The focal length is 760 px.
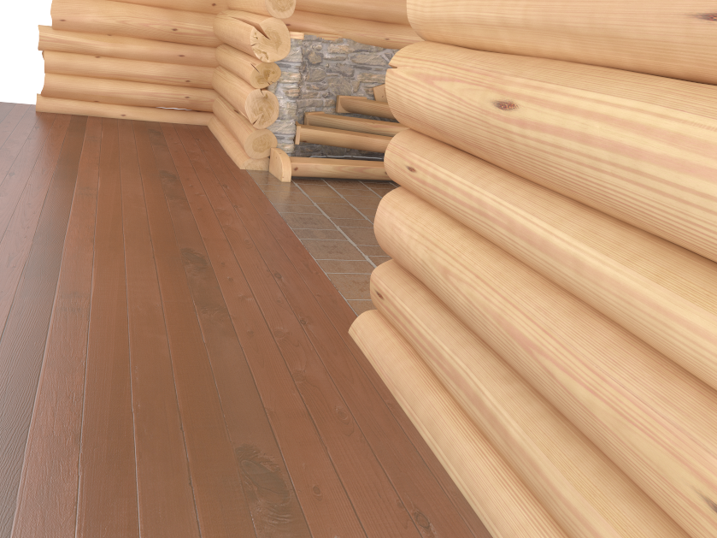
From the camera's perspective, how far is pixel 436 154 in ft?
11.7

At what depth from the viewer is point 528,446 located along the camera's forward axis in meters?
2.64

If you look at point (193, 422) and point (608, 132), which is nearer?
point (608, 132)

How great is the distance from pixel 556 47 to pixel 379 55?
728cm

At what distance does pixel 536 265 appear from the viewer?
269 centimetres

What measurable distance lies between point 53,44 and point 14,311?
24.1 ft

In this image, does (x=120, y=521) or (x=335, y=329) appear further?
(x=335, y=329)

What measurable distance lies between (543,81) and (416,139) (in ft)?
4.11

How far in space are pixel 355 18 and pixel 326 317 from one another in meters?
6.09

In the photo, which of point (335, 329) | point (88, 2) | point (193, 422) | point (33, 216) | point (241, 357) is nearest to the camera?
point (193, 422)

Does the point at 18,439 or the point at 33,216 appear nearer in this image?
the point at 18,439

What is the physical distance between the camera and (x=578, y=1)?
259cm

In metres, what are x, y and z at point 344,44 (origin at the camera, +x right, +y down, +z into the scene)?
(-0.17, -2.80, 9.52)

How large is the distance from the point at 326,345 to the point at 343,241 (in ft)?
6.94

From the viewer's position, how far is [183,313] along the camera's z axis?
169 inches

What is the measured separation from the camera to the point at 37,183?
22.0 ft

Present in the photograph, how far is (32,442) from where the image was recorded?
2908 mm

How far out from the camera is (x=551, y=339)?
8.19 ft

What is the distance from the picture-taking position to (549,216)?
2618 millimetres

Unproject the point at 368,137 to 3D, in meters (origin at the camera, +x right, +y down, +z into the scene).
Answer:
(0.12, -1.52, 8.80)

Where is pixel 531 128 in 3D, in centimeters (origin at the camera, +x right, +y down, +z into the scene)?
(59, -48, 262)

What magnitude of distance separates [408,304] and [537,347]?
4.17 feet

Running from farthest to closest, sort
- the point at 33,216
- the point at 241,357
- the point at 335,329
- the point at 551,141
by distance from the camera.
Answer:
the point at 33,216 → the point at 335,329 → the point at 241,357 → the point at 551,141
